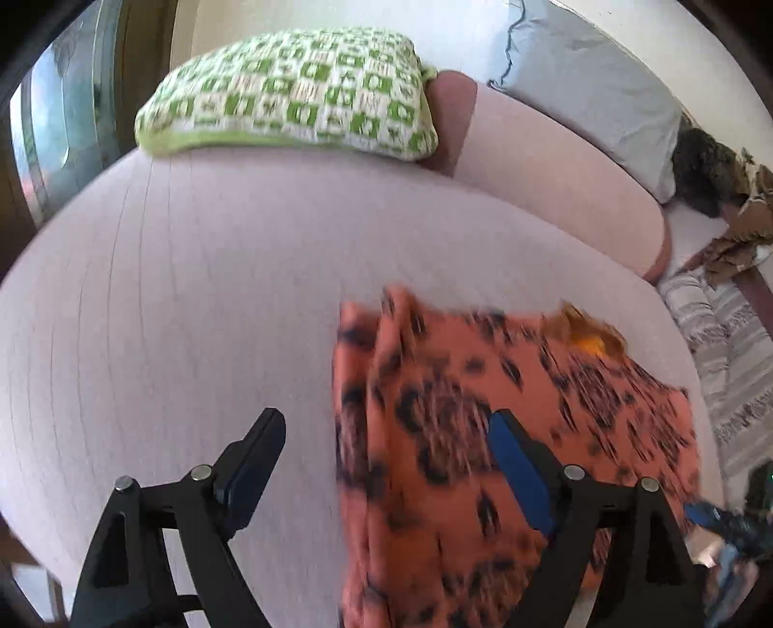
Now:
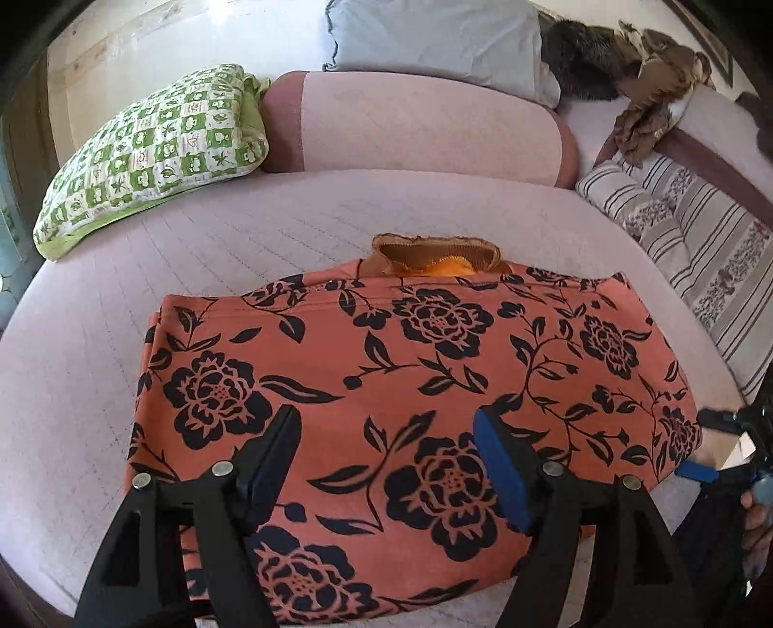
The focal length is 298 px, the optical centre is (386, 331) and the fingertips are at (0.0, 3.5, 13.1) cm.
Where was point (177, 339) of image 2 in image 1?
[409, 346]
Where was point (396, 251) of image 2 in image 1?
[573, 322]
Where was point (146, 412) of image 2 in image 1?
[382, 431]
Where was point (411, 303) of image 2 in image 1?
[581, 376]
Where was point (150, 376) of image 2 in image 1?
[378, 381]
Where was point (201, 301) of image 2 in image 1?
[426, 308]
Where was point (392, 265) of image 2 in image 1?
[569, 334]
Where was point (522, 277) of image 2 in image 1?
[631, 370]
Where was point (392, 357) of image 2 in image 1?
[574, 421]
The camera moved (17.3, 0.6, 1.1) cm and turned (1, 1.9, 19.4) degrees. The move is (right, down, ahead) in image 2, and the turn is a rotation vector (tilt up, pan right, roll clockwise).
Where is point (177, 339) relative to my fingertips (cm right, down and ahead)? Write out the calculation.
In image 1: (409, 346)
Lens distortion: too large to triangulate
Depth: about 19.7 cm
Right of the camera: about -16.9 cm
Down from the camera: about 0.6 cm
From the fingertips = (right, down, depth) - fingertips = (-16.9, 0.6, 19.7) - (0.0, 3.5, 13.1) = (-16.9, -2.9, 6.6) cm
Would the fingertips close on that exact spot? no
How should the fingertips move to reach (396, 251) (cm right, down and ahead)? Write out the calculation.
In image 1: (573, 322)
Lens distortion: too large to triangulate
Depth: about 27.6 cm
Right of the camera: about 1.0 cm
Down from the camera: about -7.6 cm
From the fingertips = (right, down, depth) - fingertips = (1.0, -7.6, 27.6) - (0.0, 3.5, 13.1) = (1.0, -11.1, 14.5) cm
Would the fingertips close on that exact spot? no
